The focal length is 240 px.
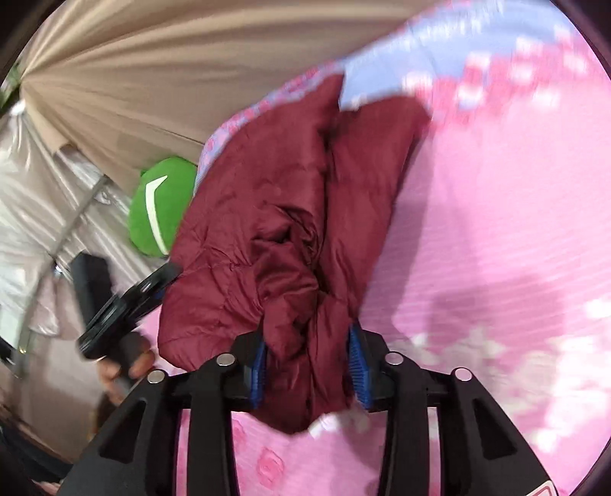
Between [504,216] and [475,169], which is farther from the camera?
[475,169]

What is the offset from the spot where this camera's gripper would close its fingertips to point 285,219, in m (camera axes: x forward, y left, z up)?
(0.013, 0.014, 0.059)

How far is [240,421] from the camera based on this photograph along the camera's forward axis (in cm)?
18.9

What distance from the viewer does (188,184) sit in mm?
683

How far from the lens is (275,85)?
462 millimetres

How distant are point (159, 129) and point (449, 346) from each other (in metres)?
0.836

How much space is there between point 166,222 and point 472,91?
32.97 inches

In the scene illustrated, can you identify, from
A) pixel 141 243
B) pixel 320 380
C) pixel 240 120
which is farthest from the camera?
pixel 141 243

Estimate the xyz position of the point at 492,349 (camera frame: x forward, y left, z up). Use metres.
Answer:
(0.092, -0.102, -0.051)

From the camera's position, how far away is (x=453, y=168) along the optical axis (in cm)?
15.8

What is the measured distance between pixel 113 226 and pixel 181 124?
466 mm

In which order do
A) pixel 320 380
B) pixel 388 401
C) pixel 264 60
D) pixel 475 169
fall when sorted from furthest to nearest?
1. pixel 264 60
2. pixel 475 169
3. pixel 320 380
4. pixel 388 401

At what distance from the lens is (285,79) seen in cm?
44.7

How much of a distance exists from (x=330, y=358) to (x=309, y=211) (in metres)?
0.082

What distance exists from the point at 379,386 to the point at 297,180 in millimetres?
128

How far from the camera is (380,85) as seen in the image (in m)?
0.261

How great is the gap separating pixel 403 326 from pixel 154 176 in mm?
860

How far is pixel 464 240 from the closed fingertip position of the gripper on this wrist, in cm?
11.4

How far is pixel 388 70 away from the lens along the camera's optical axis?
25.5 centimetres

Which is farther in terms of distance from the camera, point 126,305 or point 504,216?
point 126,305

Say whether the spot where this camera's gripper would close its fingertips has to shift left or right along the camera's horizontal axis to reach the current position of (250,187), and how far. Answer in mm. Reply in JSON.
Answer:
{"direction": "left", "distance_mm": 45}

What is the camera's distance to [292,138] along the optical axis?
169 mm

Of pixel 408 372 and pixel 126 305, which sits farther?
pixel 126 305

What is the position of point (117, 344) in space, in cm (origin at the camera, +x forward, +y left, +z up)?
(17.6, 20.0, -9.4)

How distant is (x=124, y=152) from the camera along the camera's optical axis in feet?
2.020

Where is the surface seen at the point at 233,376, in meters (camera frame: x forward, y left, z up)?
(0.071, 0.025, -0.041)

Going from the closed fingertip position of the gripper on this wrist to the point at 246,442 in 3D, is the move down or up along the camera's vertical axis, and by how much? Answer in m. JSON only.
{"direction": "down", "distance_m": 0.144}
